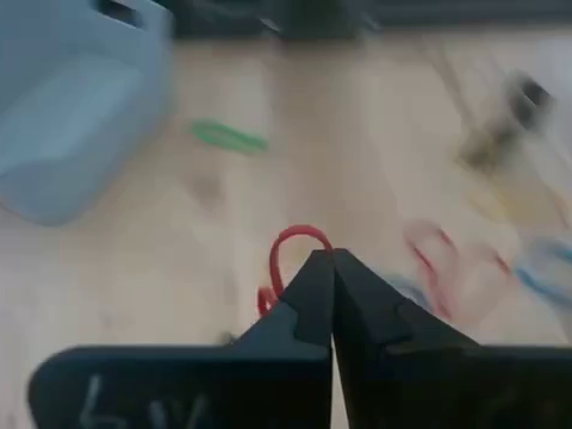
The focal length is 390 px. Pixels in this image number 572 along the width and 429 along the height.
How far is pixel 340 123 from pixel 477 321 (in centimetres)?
20.6

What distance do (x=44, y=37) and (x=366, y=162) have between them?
0.314 metres

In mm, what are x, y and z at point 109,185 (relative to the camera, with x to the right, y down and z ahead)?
(-146, -24, 318)

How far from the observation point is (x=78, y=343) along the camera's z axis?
255 millimetres

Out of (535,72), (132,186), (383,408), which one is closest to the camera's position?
(383,408)

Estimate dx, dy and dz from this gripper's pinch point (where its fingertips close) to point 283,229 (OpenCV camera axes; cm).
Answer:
(-1.3, -0.6, 19.8)

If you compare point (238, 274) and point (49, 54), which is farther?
point (49, 54)

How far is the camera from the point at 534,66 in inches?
16.92

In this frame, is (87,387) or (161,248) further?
(161,248)

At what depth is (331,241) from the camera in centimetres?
30.5

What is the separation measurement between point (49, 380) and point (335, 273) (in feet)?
0.217

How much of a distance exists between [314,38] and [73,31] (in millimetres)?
241

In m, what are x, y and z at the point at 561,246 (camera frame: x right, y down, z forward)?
(0.227, 0.026, 0.314)

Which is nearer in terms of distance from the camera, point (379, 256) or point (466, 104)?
point (379, 256)

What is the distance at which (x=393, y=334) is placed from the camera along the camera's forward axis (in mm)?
64

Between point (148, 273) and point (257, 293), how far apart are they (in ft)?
0.267

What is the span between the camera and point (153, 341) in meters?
0.259

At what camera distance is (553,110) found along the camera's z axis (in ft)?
1.294

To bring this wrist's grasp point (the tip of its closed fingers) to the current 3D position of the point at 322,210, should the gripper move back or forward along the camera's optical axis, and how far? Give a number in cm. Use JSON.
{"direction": "forward", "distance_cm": 20.9}

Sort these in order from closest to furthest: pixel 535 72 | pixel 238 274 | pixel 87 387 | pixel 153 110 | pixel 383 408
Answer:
pixel 87 387 → pixel 383 408 → pixel 238 274 → pixel 153 110 → pixel 535 72

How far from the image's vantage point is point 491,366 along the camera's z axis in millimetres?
35

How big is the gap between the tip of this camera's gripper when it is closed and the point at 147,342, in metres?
0.194

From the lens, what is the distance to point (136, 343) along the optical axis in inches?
10.15

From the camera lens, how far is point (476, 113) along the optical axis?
38.5 centimetres

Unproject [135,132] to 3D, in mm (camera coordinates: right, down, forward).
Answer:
(-129, -70, 331)

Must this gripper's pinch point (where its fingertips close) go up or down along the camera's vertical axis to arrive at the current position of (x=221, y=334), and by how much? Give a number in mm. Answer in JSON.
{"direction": "down", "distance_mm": 64}
